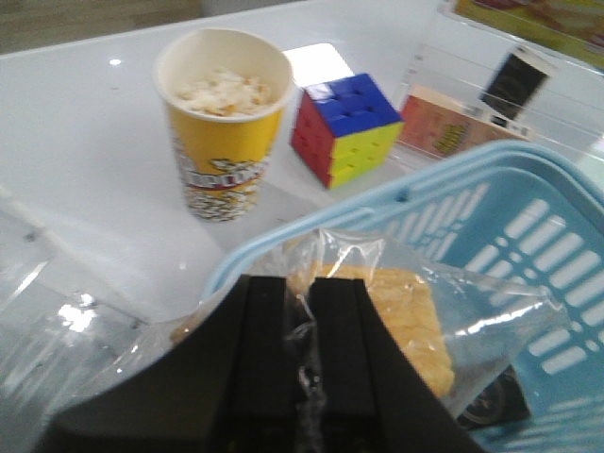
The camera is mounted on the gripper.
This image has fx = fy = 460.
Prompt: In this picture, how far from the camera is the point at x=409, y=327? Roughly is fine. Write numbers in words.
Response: One hundred forty millimetres

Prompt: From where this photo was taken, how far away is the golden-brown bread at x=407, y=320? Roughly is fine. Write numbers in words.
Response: One hundred forty-two millimetres

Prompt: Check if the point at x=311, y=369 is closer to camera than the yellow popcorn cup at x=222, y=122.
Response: Yep

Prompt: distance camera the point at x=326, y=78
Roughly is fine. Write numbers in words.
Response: Six hundred eighty-three millimetres

